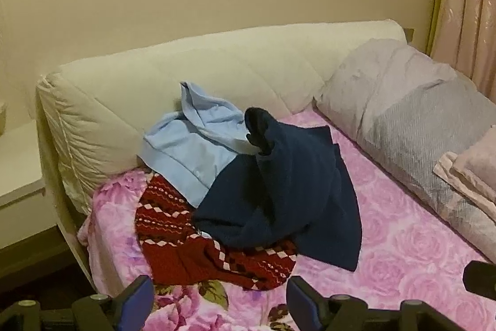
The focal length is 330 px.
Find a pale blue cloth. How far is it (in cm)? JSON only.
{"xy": [190, 145], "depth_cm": 83.0}
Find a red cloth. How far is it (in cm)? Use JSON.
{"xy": [183, 255], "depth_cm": 66.9}
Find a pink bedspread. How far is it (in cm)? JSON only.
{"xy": [213, 325], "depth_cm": 58.6}
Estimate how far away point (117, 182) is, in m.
0.88
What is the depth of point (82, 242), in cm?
99.2
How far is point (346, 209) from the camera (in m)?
0.75
